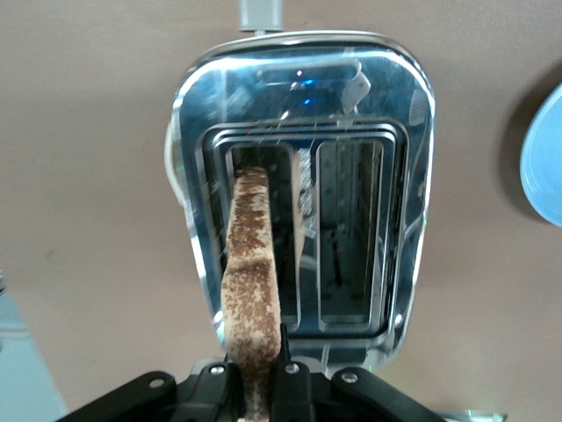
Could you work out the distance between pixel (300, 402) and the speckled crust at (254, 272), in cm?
4.9 centimetres
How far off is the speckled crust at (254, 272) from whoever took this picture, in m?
0.128 metres
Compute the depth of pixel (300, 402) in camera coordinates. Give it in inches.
3.6 inches
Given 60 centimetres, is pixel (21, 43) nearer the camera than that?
yes
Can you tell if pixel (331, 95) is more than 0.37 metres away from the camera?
no
